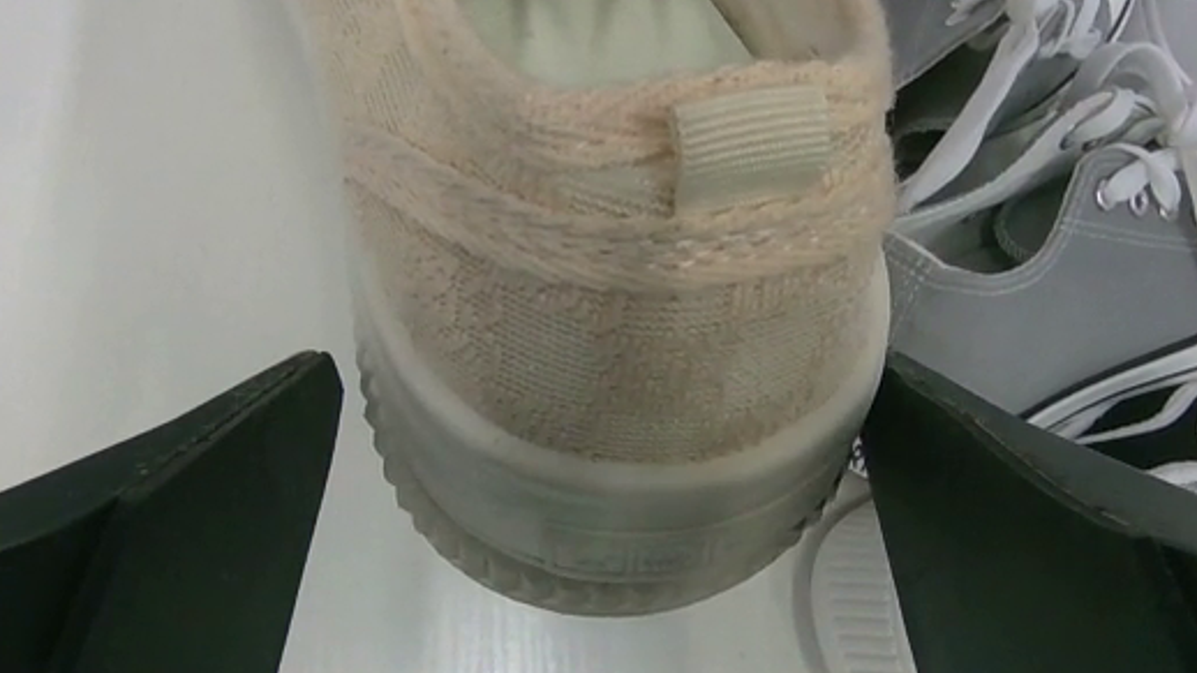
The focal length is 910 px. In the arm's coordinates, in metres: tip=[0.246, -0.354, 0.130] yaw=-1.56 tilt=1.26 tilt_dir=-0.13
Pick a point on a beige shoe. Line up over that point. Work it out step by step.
Beige shoe: pixel (618, 174)
Going straight down, the gripper lands at: (592, 374)
Gap right in the image ≈ -0.026 m, after correcting for the viewing angle (in raw pixels, the point is right of the landing spot)
Gap up in the image ≈ 0.002 m
Image right, in the arm's axes = (cos(yaw), sin(yaw)) = (cos(-1.56), sin(-1.56)) = (0.011, -1.000)
Image up, in the arm's axes = (-sin(yaw), cos(yaw)) = (1.000, 0.011)
Move = gap right · image right + gap up · image up = -0.026 · (0.011, -1.000) + 0.002 · (1.000, 0.011) = (0.002, 0.026) m
Target = tip + move = (0.246, -0.354) + (0.002, 0.026) = (0.248, -0.328) m
Length of the move = √(0.002² + 0.026²) = 0.026 m
Lined up before the move (within 0.02 m)? 0.026 ≥ 0.02, so no
